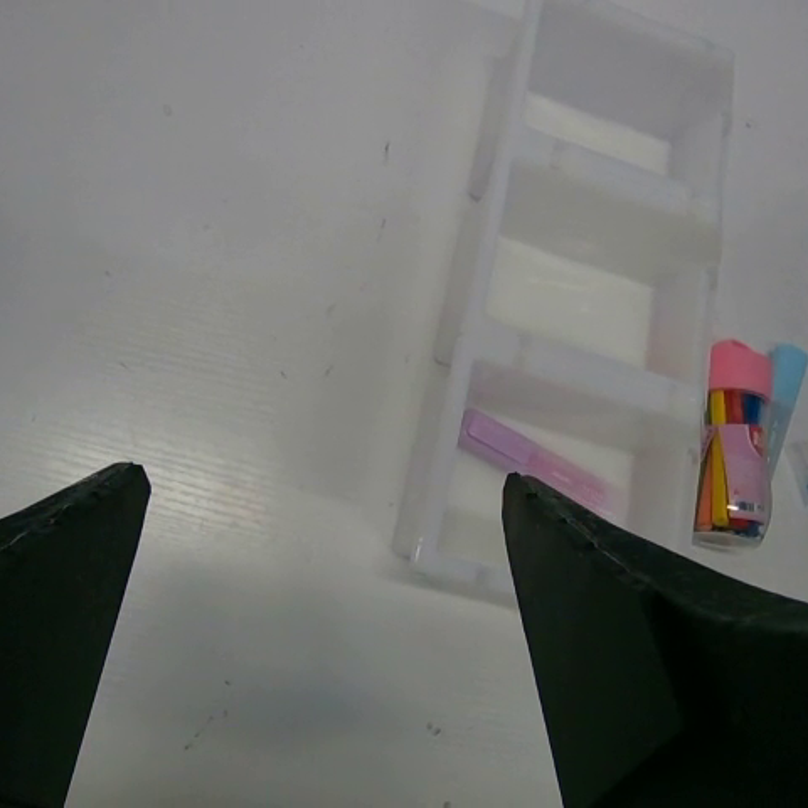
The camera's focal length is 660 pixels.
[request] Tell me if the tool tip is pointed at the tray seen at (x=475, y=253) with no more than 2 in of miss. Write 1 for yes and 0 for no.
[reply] 0
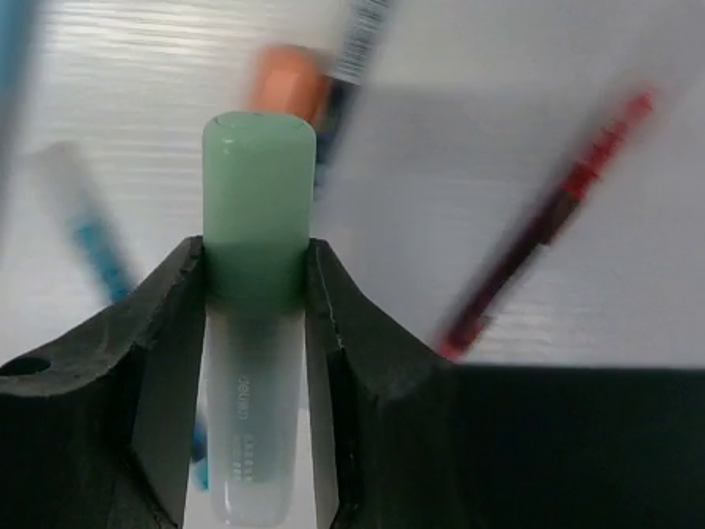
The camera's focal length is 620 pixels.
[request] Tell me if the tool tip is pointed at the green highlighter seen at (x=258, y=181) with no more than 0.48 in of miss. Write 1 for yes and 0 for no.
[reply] 0
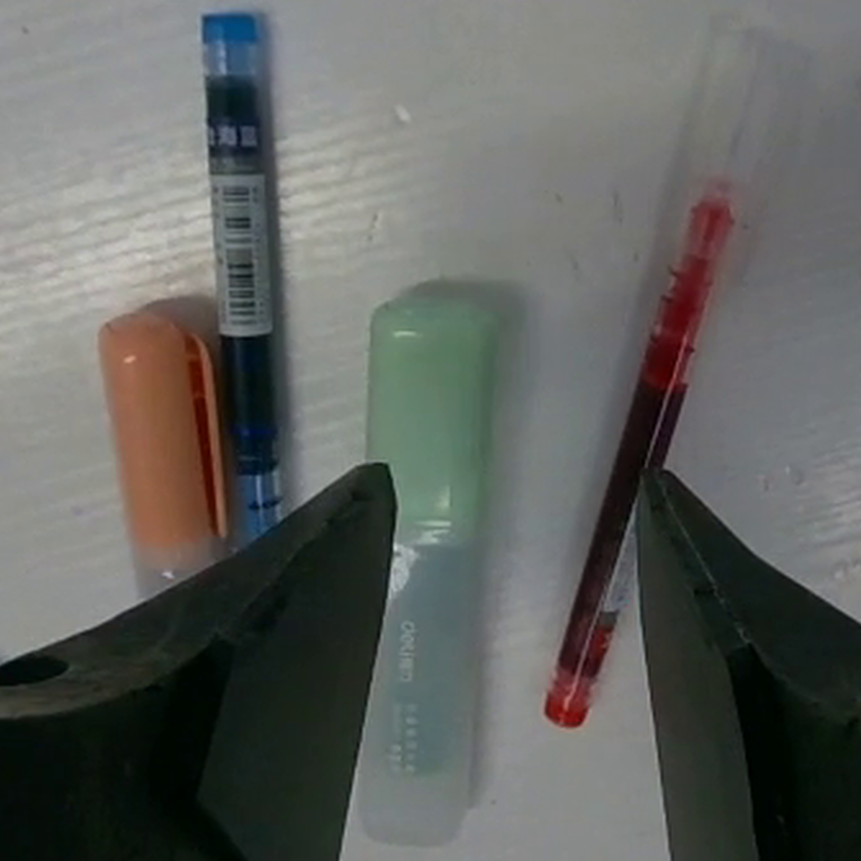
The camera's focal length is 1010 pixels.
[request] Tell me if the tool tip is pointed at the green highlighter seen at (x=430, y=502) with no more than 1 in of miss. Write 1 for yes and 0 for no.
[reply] 0
